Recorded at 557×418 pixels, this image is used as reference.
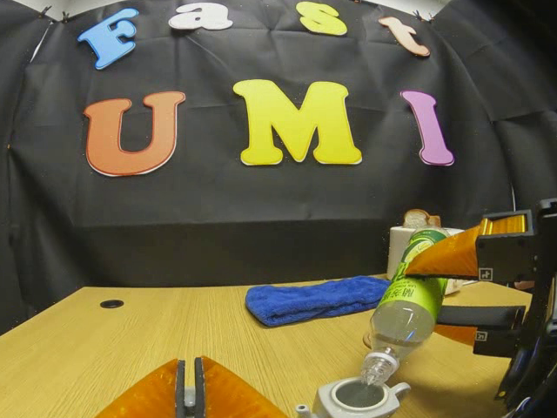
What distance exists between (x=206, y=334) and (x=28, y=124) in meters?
0.87

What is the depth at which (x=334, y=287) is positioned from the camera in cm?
54.0

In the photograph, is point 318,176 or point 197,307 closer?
point 197,307

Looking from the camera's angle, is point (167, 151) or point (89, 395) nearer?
point (89, 395)

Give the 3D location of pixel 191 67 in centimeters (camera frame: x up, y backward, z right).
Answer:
(48.7, -70.6, -21.2)

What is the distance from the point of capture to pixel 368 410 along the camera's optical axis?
13.3 cm

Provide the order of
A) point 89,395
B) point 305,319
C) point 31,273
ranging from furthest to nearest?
point 31,273
point 305,319
point 89,395

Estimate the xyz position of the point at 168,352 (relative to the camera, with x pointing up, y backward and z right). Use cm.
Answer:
(-21.5, -29.9, -13.4)

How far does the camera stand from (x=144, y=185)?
2.105ft

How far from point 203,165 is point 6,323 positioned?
0.77m

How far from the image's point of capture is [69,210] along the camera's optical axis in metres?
0.59

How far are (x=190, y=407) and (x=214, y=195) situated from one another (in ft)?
2.01

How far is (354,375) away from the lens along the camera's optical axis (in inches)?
10.33

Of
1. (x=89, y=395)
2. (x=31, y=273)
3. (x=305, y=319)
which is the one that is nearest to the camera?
(x=89, y=395)

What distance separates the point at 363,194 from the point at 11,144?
41.78 inches

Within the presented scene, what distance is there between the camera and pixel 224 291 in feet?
2.03

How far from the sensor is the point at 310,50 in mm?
760

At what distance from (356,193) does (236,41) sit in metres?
0.62

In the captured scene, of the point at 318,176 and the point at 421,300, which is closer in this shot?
the point at 421,300

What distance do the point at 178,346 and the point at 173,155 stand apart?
0.53m

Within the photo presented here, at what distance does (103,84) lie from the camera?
65.6 centimetres

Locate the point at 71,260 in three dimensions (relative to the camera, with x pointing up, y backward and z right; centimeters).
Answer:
(-15.1, -59.1, -55.6)

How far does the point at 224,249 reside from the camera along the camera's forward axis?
0.66 metres
